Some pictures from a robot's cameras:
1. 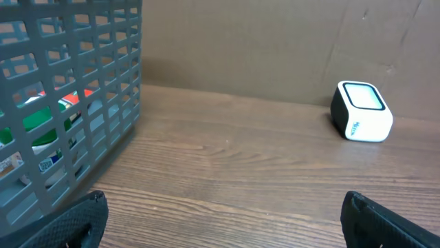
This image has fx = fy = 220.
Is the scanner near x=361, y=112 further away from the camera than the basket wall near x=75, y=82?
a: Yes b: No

a

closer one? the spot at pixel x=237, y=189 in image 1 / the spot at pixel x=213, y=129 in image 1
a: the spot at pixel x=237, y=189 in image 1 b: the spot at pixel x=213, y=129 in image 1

a

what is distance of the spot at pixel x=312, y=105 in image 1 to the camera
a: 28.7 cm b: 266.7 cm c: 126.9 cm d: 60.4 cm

d

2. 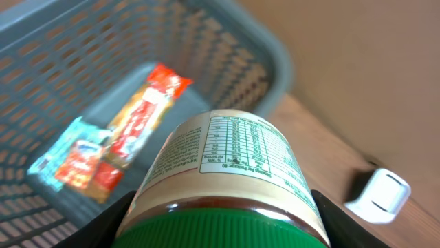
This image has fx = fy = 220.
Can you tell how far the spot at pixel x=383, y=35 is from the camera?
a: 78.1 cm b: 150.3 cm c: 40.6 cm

c

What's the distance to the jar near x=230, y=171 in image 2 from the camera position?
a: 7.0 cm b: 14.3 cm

a

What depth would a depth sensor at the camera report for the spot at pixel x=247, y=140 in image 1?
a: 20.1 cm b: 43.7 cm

b

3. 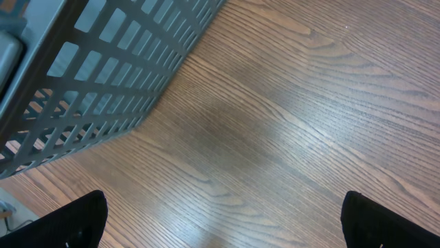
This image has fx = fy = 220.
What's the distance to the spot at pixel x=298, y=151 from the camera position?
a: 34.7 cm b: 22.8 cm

a

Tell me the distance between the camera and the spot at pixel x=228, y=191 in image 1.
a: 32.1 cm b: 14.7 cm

a

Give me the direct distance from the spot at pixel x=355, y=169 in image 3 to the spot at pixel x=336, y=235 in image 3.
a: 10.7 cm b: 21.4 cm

a

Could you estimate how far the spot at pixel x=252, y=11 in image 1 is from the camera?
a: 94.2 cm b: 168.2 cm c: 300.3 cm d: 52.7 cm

d

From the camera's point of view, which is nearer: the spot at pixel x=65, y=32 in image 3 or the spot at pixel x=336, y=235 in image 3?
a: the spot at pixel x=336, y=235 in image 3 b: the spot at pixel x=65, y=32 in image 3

b

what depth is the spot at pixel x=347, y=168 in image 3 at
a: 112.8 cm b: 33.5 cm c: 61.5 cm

b

